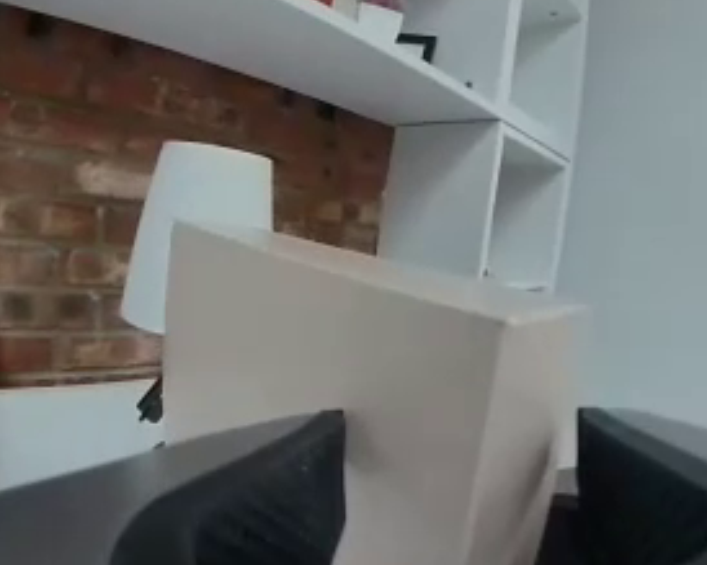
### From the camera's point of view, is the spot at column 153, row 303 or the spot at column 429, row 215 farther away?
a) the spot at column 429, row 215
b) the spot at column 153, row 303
a

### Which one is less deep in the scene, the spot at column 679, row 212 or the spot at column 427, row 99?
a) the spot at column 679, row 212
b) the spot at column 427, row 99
b

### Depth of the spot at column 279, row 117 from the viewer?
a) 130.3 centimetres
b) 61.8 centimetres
b

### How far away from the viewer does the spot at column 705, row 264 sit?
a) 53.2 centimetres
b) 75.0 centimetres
a

